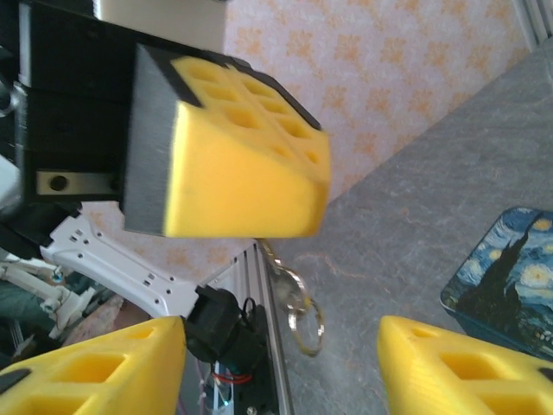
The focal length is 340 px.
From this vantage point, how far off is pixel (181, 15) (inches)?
4.8 in.

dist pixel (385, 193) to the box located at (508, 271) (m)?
0.335 m.

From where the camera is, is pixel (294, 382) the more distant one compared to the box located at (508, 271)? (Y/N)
Y.

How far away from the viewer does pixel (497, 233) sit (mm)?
324 mm.

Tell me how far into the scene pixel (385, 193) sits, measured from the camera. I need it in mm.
617 mm.

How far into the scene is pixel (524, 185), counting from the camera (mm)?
435 mm.

